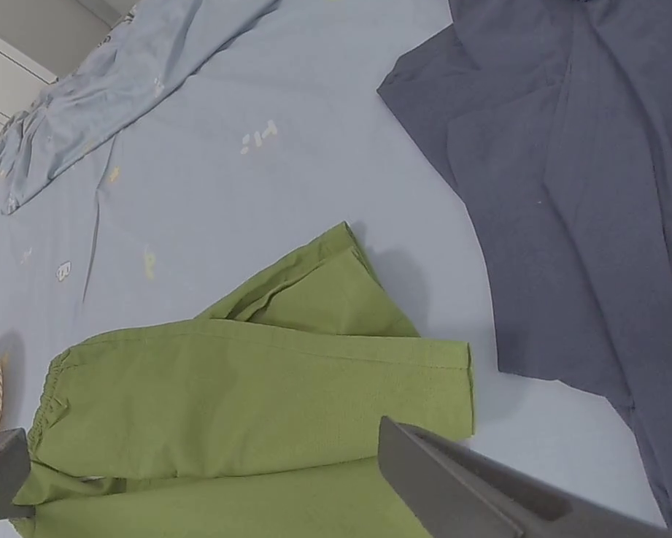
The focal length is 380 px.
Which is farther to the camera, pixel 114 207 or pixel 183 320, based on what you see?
pixel 114 207

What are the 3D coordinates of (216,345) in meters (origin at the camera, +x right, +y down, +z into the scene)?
(-0.096, 0.065, 0.300)

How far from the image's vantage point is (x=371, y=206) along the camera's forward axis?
323mm

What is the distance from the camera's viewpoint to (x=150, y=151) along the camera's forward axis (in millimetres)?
512

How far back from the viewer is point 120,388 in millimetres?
321

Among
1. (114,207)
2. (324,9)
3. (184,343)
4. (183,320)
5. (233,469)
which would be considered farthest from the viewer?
(114,207)

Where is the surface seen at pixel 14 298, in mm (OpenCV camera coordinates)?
(-635, 71, 570)

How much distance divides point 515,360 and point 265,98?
0.38 m

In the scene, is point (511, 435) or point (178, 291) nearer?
point (511, 435)

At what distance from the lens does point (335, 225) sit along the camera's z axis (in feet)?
1.09

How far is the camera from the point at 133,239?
451 millimetres

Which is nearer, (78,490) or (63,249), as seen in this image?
(78,490)

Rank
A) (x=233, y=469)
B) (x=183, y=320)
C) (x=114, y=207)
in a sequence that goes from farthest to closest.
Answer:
(x=114, y=207), (x=183, y=320), (x=233, y=469)

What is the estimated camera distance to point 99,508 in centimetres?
27.6

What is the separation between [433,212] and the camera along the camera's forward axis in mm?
299

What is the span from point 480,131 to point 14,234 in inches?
38.86

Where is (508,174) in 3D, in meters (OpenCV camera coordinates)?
(0.128, -0.064, 0.274)

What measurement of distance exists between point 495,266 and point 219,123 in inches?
14.54

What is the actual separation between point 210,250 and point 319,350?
0.19 metres

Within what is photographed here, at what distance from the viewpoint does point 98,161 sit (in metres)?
0.59

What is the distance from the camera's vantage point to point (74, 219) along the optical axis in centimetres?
55.3

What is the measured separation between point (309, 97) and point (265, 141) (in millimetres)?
69

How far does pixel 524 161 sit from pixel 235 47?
0.44 meters
